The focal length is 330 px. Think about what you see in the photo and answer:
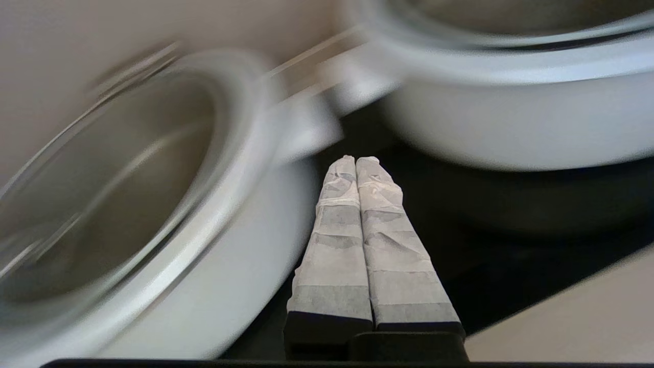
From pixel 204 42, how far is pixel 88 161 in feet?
0.72

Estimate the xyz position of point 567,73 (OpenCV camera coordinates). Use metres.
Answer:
(0.141, -0.068, 0.194)

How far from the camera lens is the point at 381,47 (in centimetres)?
26.9

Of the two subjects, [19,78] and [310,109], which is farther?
[19,78]

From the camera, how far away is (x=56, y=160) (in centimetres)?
38.5

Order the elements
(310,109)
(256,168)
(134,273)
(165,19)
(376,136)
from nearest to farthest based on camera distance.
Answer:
1. (134,273)
2. (256,168)
3. (310,109)
4. (376,136)
5. (165,19)

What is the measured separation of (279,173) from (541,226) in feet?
0.68

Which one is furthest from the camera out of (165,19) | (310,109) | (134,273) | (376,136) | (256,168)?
(165,19)

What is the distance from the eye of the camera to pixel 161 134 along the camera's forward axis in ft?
1.35

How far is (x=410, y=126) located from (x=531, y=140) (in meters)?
0.10

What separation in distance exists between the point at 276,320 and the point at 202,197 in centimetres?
12.3

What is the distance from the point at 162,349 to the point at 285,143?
0.583 ft

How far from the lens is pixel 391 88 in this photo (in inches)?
11.67

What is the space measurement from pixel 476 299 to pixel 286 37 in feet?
1.41

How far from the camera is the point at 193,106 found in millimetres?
379

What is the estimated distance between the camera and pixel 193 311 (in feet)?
0.75

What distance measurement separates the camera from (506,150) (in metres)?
0.27

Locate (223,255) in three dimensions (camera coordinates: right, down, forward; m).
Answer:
(-0.073, 0.047, 0.229)

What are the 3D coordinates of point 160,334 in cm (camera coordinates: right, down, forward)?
(-11.2, 9.8, 21.9)

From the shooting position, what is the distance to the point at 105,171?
407 mm

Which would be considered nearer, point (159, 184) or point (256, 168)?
point (256, 168)

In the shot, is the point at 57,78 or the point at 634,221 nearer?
the point at 634,221

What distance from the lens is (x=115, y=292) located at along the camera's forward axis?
0.648 ft
